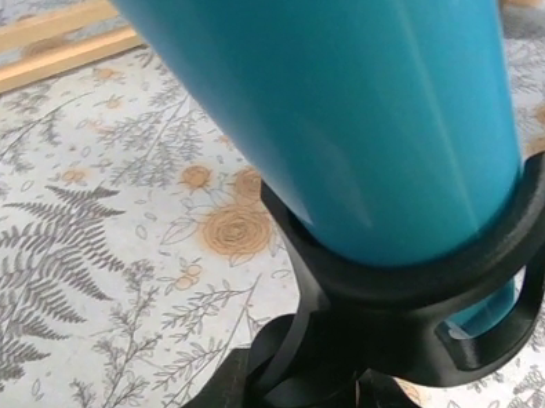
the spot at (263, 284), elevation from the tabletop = 0mm
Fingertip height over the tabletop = 133mm
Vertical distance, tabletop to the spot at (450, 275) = 195mm
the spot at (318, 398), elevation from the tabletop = 162mm
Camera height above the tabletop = 262mm
